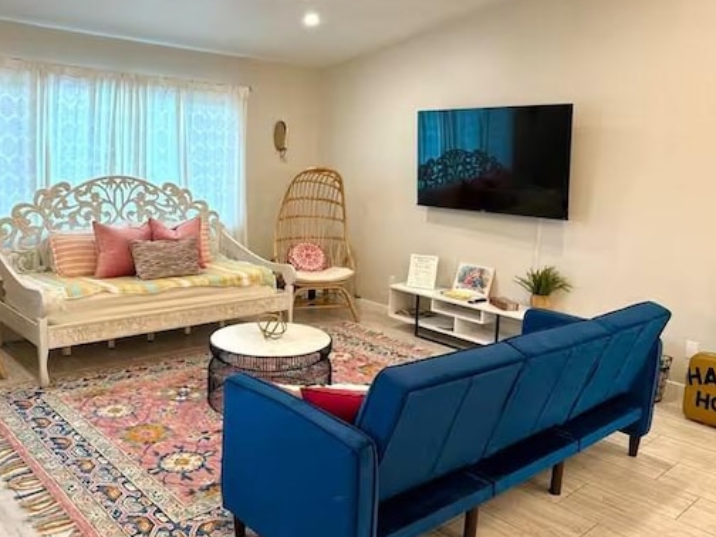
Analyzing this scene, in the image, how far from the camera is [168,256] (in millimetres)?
4626

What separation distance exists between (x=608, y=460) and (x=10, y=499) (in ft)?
9.00

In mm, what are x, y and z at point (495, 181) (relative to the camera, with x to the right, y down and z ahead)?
(1053, -675, 4847)

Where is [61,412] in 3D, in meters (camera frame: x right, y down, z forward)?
(-1.65, 0.80, 3.43)

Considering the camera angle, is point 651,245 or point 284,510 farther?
point 651,245

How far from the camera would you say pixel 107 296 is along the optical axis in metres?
4.09

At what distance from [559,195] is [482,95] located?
1.10 meters

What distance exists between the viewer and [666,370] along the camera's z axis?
403 centimetres

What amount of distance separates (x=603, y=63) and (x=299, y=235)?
3.21 m

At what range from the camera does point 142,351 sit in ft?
15.1

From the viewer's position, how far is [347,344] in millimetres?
4948

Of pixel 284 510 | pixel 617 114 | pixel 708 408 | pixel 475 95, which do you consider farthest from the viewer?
pixel 475 95

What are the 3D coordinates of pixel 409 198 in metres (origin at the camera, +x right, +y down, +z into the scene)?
(0.47, -0.64, 5.70)

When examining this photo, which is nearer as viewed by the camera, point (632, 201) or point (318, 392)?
point (318, 392)

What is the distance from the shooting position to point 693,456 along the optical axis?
3.26m

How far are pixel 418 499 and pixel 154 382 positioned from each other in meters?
2.36

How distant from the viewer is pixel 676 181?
402 centimetres

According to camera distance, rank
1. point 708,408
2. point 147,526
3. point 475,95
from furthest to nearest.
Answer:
1. point 475,95
2. point 708,408
3. point 147,526

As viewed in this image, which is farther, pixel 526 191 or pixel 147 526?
pixel 526 191

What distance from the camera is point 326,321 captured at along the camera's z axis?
5663 mm

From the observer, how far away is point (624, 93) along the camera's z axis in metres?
4.20

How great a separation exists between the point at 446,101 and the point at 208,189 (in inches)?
88.4

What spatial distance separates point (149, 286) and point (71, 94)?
1.72 m
